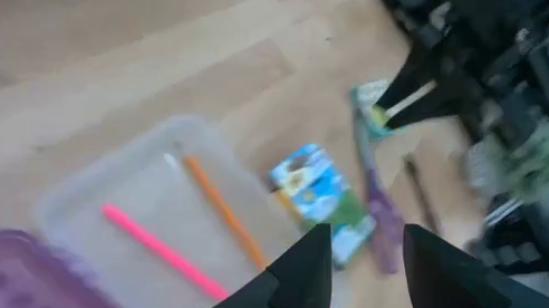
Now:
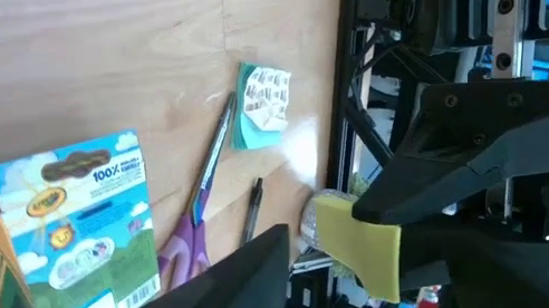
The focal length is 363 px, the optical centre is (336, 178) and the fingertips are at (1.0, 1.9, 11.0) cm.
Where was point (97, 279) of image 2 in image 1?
[335, 217]
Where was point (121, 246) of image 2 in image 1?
[338, 198]
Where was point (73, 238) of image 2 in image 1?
[314, 196]
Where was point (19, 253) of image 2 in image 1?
[296, 206]
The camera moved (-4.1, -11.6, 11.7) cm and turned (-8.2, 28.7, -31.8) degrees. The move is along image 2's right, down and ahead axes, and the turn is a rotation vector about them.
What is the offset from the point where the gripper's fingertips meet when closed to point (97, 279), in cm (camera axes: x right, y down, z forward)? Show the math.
Same point in image 1: (335, 217)
Lens distortion: small
Corrected for the turn = (335, 217) rotated by (8.2, -28.7, 31.8) degrees = (137, 106)
Disparity in y = 106 − 279 = -173 px
Pixels from centre = 106 − 178 = -72 px
Depth = (focal length × move down − pixels from centre × move ahead) ÷ disparity = (363 × (-11.6) − (-72) × 11.7) ÷ (-173) = (-4210.8 − (-842.4)) ÷ (-173) = -3368.4 ÷ (-173) = 19.5 cm
Right of the camera ≈ -13.0 cm
Down from the camera ≈ 5.5 cm
From the fingertips = (right, down, depth) − fingertips = (-13.0, 5.5, 19.5) − (1.0, 1.9, 11.0) = (-14.0, 3.6, 8.5) cm
Between the fingers? no
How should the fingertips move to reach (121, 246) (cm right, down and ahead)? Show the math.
Same point in image 1: (338, 198)
Lens distortion: small
Corrected for the turn = (338, 198) rotated by (8.2, -28.7, 31.8) degrees = (152, 89)
Disparity in y = 89 − 246 = -157 px
Pixels from centre = 89 − 178 = -89 px
Depth = (focal length × move down − pixels from centre × move ahead) ÷ disparity = (363 × (-11.6) − (-89) × 11.7) ÷ (-157) = (-4210.8 − (-1041.3)) ÷ (-157) = -3169.5 ÷ (-157) = 20.2 cm
Right of the camera = (x − centre x) × depth ÷ focal length = (121 − 336) × 20.2 ÷ 363 = -12.0 cm
Down from the camera = (y − centre y) × depth ÷ focal length = (246 − 178) × 20.2 ÷ 363 = 3.8 cm
From the fingertips = (right, down, depth) − fingertips = (-12.0, 3.8, 20.2) − (1.0, 1.9, 11.0) = (-13.0, 1.9, 9.2) cm
Between the fingers? no
